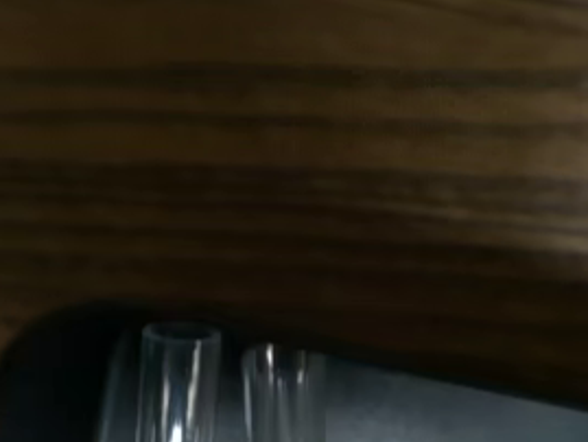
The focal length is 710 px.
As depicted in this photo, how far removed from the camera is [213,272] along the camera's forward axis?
160 mm

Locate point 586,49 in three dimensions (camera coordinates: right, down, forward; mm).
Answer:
(63, -37, 155)

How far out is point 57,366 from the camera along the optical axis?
15.8 centimetres

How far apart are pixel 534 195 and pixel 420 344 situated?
42 mm

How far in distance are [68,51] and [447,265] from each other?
0.096 metres

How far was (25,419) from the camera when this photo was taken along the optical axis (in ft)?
0.521

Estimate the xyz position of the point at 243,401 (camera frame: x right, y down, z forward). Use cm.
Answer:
(-1.1, 4.1, 15.6)

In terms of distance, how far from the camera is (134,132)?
0.159m

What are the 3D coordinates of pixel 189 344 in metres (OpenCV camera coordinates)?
(-0.023, 0.027, 0.155)

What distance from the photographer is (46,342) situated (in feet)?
0.524

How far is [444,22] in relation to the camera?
0.156 metres

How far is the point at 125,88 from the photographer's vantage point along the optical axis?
0.159 metres

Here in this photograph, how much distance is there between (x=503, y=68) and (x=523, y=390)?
7.1 centimetres

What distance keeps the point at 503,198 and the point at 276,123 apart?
0.173 ft

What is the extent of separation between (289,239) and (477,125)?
1.90 inches

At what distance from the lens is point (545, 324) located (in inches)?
6.23

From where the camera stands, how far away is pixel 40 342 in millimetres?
160

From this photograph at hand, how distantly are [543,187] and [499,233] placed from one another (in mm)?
14
